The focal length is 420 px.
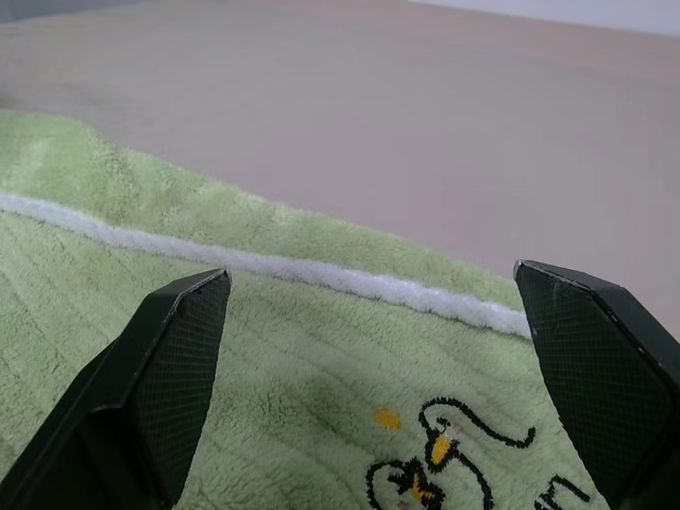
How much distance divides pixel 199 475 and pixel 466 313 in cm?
9.9

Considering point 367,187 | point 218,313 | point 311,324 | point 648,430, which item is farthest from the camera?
point 367,187

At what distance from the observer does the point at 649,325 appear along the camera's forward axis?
6.7cm

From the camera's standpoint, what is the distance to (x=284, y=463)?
0.377 ft

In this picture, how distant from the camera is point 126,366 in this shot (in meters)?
0.062

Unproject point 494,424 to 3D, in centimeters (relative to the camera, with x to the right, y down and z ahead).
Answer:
(4.7, 5.0, 12.1)

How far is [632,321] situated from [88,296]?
17.4cm

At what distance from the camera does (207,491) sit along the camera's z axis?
0.109 metres

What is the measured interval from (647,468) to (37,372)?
0.542 feet

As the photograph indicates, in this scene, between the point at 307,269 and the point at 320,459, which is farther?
the point at 307,269

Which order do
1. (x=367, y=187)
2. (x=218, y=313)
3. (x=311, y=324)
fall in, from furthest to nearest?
(x=367, y=187) → (x=311, y=324) → (x=218, y=313)

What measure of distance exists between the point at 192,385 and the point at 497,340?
0.348 feet

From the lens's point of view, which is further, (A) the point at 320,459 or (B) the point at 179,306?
(A) the point at 320,459

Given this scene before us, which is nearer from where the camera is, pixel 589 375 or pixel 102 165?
pixel 589 375

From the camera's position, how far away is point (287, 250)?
0.591 ft

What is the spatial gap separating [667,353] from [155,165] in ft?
0.759

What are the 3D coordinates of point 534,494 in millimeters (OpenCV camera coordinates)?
(53, 63, 108)

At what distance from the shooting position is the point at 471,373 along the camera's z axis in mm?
134

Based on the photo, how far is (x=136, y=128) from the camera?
28.1 centimetres

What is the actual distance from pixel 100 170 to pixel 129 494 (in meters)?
0.203

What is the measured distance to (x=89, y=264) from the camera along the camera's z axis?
0.175m

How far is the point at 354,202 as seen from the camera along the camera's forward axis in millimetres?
209

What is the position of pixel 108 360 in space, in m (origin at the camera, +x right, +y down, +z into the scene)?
(-0.034, 0.016, 0.063)
